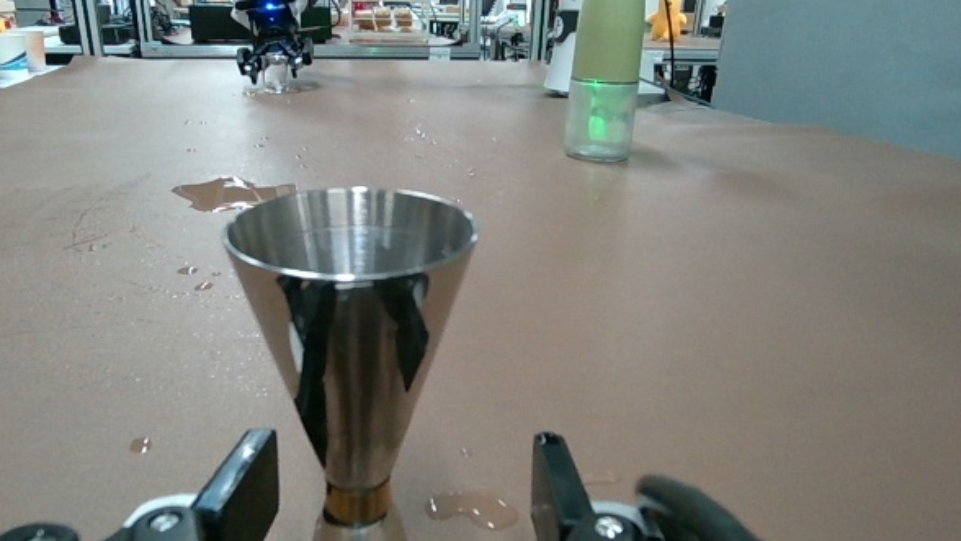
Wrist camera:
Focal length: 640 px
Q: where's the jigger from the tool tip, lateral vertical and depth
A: Should be 1 millimeter left, 57 millimeters up and 56 millimeters back.
